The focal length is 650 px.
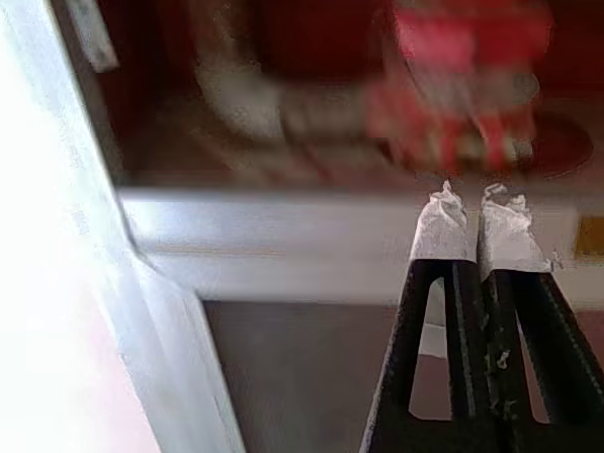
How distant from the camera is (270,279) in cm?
41.9

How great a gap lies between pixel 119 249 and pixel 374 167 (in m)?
0.167

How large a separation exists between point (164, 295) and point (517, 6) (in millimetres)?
283

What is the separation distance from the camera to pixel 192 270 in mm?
429

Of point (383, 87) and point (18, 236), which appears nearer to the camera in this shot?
point (383, 87)

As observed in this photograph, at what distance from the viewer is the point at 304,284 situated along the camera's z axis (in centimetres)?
41.5

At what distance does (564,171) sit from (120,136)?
10.44 inches

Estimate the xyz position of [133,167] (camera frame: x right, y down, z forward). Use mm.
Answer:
(-99, -36, 421)

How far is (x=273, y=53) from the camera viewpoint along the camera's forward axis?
45.8 centimetres

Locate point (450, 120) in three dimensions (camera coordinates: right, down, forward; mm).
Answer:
(88, -62, 377)

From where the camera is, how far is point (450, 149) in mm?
376

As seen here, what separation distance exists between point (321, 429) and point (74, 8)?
12.96 inches

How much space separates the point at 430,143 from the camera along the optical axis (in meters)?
0.386

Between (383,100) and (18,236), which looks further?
(18,236)

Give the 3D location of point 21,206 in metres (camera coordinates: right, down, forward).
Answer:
(-0.285, -0.020, 0.739)

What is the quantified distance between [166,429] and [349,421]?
15.2 centimetres

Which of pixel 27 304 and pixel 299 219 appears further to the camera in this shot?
pixel 27 304

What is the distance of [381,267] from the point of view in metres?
0.395

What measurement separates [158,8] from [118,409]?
601 mm

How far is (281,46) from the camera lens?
481mm

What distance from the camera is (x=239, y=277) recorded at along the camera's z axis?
0.423 meters
